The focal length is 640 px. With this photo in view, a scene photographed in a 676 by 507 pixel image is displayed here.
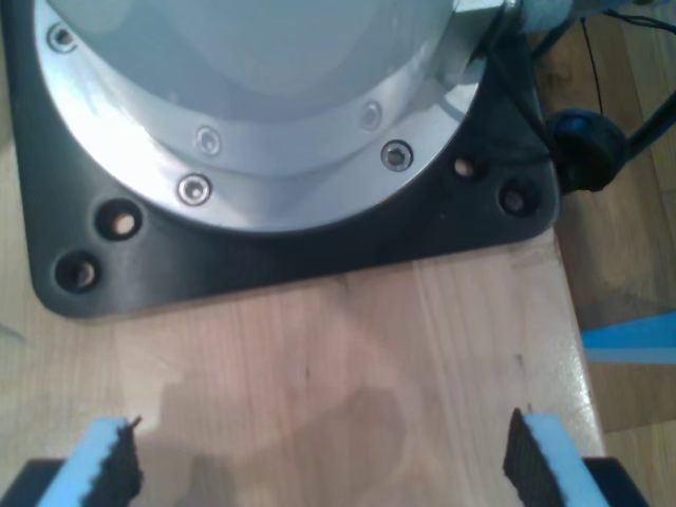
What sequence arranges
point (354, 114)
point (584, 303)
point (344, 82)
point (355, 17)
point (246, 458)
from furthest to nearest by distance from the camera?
point (584, 303)
point (246, 458)
point (354, 114)
point (344, 82)
point (355, 17)

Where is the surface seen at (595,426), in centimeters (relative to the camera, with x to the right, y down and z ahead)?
(7.2, 4.7, 18.2)

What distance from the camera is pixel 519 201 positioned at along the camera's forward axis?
190mm

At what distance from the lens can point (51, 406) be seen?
0.176 meters

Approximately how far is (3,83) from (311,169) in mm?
93

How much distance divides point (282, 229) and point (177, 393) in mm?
54

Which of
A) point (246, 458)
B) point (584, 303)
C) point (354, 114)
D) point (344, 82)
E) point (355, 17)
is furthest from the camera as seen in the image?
point (584, 303)

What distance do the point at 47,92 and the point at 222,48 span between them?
9.0cm

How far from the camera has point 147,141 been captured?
17.0 centimetres

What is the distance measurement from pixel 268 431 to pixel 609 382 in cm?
92.3

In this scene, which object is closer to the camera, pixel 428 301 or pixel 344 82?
pixel 344 82

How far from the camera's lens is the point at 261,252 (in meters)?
0.181

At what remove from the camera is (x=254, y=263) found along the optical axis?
0.592 ft

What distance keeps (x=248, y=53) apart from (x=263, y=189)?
0.058 m

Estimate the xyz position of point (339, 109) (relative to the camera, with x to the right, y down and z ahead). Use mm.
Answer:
(0, -34, 147)

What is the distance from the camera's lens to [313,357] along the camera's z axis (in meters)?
0.181

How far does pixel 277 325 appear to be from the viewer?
0.182m

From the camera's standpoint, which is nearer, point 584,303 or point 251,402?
point 251,402

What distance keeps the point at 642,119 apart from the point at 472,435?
1061 millimetres

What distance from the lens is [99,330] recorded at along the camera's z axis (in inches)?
7.04

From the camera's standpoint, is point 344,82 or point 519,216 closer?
point 344,82

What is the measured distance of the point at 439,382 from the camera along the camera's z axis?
182 millimetres

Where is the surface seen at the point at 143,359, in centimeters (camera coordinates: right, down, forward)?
(-5.4, 2.8, 17.8)
